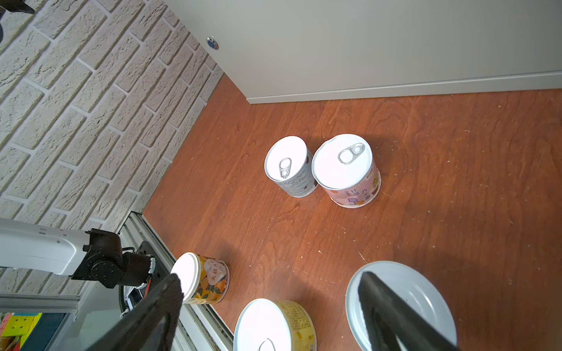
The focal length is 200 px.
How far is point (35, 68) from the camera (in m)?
0.496
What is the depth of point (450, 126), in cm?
25.0
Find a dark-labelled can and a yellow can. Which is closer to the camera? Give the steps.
Dark-labelled can: at (287, 166), depth ~ 29.8 cm
Yellow can: at (274, 325), depth ~ 20.9 cm
Compare the depths: 20.9 < 29.8
Closer to the camera: yellow can
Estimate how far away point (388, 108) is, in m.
0.310
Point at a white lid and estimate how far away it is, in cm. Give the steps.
Location: (342, 161)
Opposite edges: (320, 183), (364, 139)
Apparent size = sqrt((364 - 320)**2 + (183 - 139)**2) = 62 px
Actual size ~ 7.4 cm
Depth = focal length * actual size / apparent size = 200 * 7.4 / 62 = 23.9 cm
